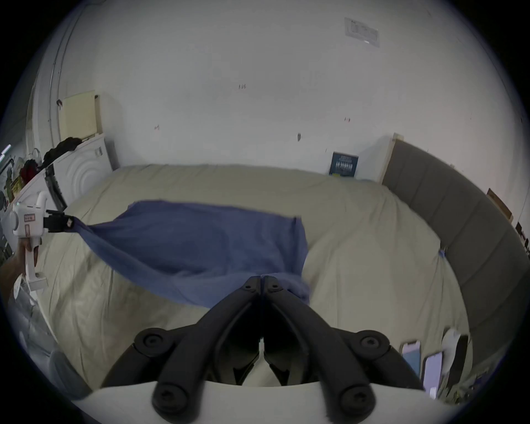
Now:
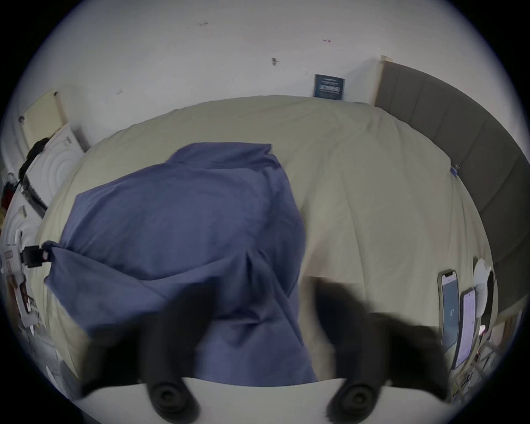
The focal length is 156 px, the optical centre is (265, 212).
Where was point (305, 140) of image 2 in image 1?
[316, 235]
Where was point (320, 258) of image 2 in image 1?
hidden
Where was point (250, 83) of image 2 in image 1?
[276, 154]
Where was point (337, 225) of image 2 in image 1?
[326, 310]
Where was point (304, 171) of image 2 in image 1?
[311, 267]
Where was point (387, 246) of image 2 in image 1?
[359, 326]
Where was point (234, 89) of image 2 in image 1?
[261, 157]
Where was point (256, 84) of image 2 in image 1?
[281, 156]
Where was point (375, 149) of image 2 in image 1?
[370, 243]
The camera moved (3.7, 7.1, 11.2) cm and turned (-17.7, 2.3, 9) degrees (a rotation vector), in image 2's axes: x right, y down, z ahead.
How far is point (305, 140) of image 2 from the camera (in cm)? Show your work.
Same point in image 1: (316, 235)
Lens distortion: too large to triangulate
Depth by eye: about 31.9 cm
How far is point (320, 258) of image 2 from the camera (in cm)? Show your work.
Same point in image 1: hidden, so can't triangulate
Depth by eye: about 17.4 cm
